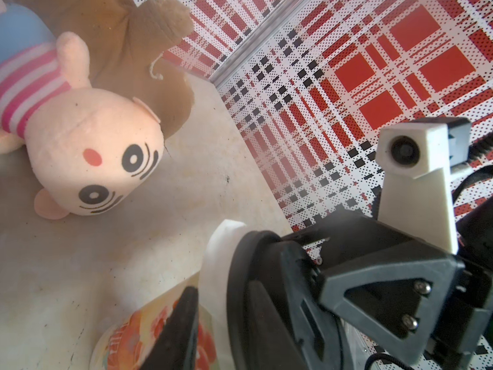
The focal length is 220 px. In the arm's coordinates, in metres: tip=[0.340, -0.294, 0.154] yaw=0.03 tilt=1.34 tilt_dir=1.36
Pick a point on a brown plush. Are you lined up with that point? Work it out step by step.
Brown plush: pixel (86, 5)
Where the gripper would land, going straight down: (72, 343)
Offset right in the picture ≈ -0.127 m (measured parallel to the ground, though from here the point appears right of the landing spot)
Offset up in the picture ≈ 0.218 m
Picture right, in the arm's axes = (cos(yaw), sin(yaw)) = (cos(0.03), sin(0.03)) = (1.000, 0.030)
Picture up, in the arm's axes = (-sin(yaw), cos(yaw)) = (-0.030, 1.000)
Move = offset right × picture right + offset up × picture up = -0.127 × (1.000, 0.030) + 0.218 × (-0.030, 1.000) = (-0.134, 0.214) m
Goal = tip + move = (0.340, -0.294) + (-0.134, 0.214) = (0.206, -0.080) m
Length of the move = √((-0.134)² + 0.214²) = 0.252 m
Lined up (within 0.02 m)? 0.252 ≥ 0.02, so no
